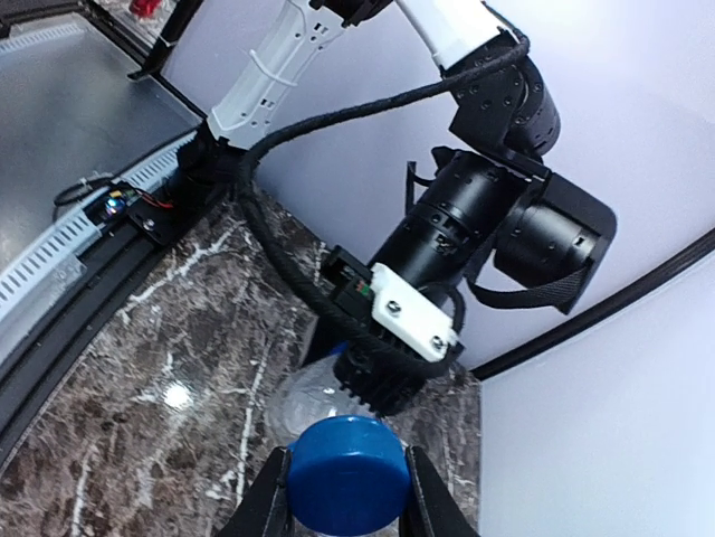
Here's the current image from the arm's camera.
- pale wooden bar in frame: no
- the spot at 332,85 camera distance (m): 0.60
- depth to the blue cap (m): 0.08
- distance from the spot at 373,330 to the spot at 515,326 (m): 0.77
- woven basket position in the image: not in view
